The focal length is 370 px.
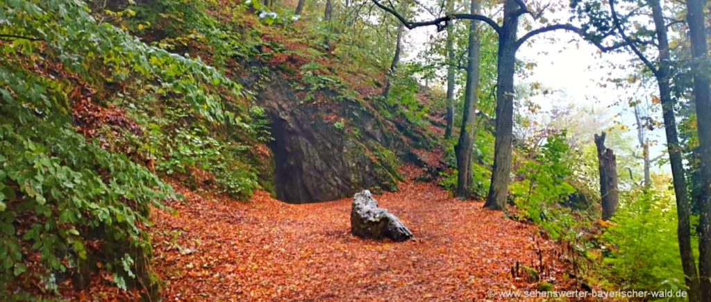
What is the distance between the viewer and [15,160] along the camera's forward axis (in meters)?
2.21

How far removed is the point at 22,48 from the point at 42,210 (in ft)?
5.80

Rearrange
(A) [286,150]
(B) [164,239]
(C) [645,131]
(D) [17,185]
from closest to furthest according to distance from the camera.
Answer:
(D) [17,185] < (B) [164,239] < (C) [645,131] < (A) [286,150]

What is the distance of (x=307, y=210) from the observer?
11.6m

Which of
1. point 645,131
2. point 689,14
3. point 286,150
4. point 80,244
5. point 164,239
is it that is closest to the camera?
point 80,244

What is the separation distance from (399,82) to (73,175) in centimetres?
1243

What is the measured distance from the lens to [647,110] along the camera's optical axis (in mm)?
6125

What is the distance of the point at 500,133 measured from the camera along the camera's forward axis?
9602 mm

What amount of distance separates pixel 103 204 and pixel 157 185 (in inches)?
17.5

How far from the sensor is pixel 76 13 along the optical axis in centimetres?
256

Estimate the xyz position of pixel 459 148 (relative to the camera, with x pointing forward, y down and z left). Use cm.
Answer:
(1320, -7, -372)

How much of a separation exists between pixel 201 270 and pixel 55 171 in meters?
3.58

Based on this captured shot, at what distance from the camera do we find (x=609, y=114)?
42.3 metres

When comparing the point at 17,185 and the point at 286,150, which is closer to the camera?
the point at 17,185

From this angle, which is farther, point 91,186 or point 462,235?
point 462,235

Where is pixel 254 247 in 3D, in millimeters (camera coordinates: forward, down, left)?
(6883, 1790, 1874)

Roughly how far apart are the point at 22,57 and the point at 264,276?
407 cm

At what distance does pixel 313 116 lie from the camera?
15.2 m

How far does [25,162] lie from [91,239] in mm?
2166

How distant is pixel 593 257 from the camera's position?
5.96m

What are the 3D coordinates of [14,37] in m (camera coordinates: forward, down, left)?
(2.70, -0.82, 2.48)

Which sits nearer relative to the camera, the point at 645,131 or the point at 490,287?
the point at 490,287

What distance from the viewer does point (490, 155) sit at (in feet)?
52.0
